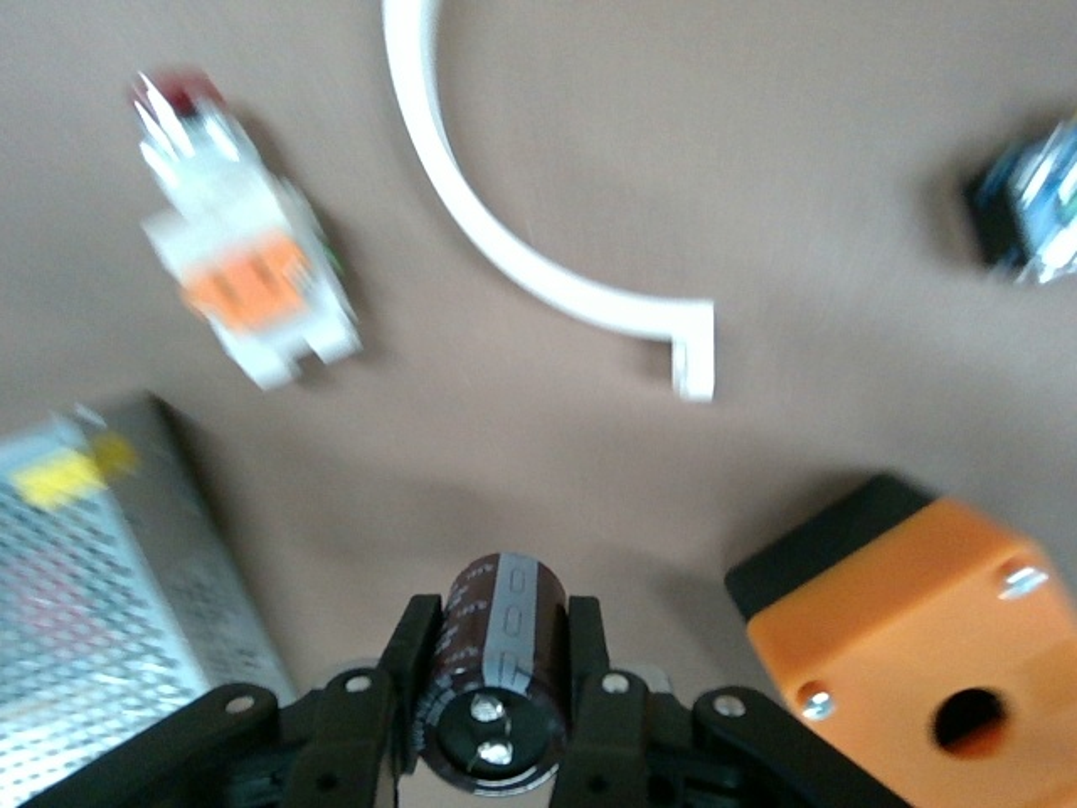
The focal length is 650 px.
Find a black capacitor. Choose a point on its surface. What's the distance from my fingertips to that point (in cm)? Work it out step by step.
Where the fingertips would meet: pixel (502, 657), depth ≈ 16.4 cm
Black capacitor: pixel (492, 719), depth ≈ 12.4 cm
Ahead = object depth - fingertip depth = 12.4 - 16.4 = -4.0 cm
Right of the fingertips ≈ 0.0 cm
Down from the fingertips ≈ -0.3 cm
Distance = √(ahead² + right² + down²) = √((-4.0)² + 0.0² + (-0.3)²) = 4.0 cm
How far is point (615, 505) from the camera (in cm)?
22.2
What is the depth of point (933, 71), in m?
0.192
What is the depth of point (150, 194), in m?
0.202
